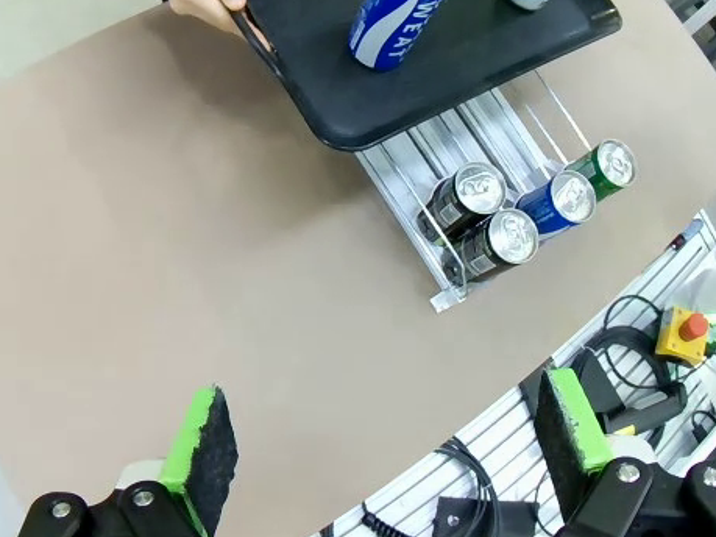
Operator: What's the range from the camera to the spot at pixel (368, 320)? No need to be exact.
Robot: Around 58 centimeters.
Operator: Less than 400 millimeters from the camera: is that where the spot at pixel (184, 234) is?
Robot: No
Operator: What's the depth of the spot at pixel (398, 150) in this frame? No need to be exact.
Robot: 62 centimeters.
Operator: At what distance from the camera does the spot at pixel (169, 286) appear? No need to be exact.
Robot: I'd say 54 centimeters.
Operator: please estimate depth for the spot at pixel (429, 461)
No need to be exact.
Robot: The spot at pixel (429, 461) sits about 71 centimeters away.
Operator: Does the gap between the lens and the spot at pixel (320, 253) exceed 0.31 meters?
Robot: Yes
